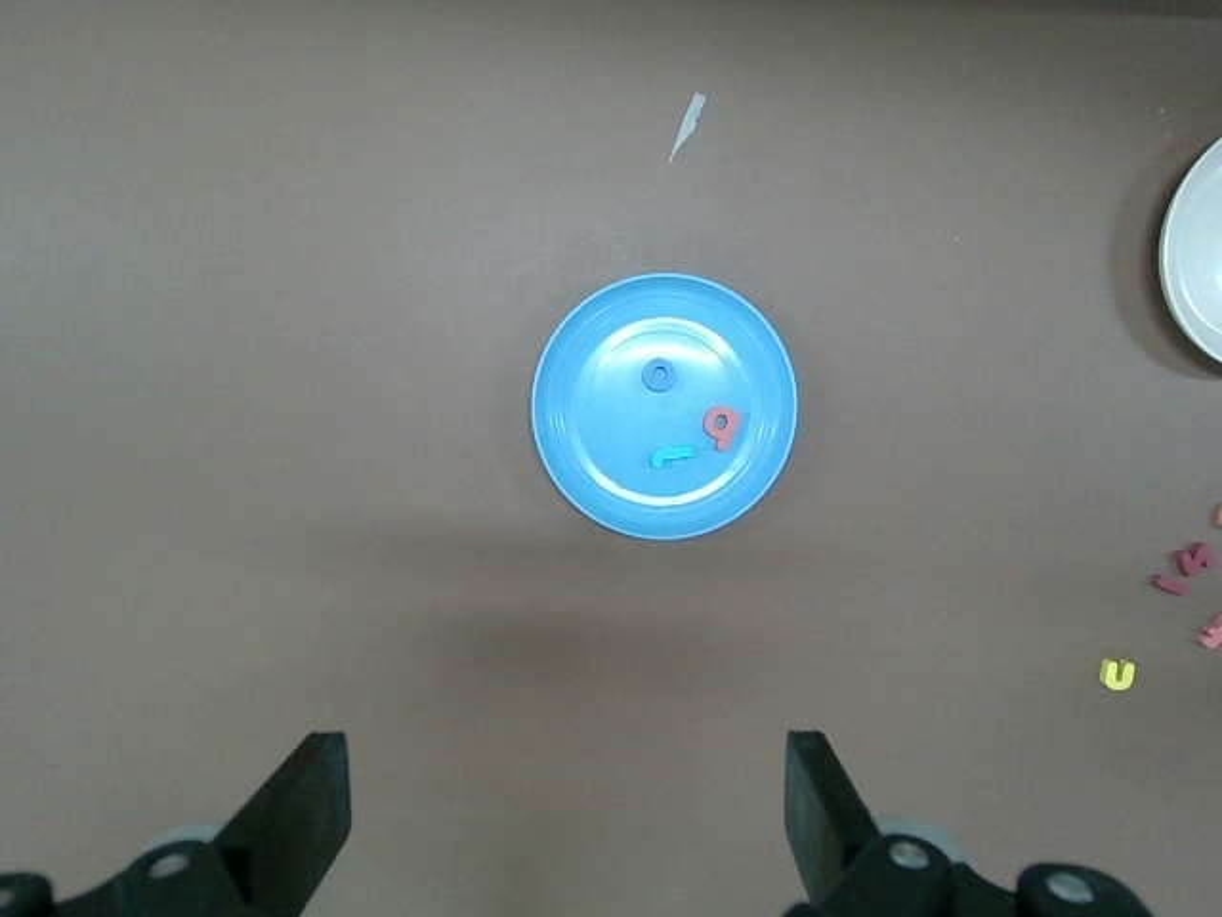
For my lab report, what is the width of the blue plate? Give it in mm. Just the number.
199
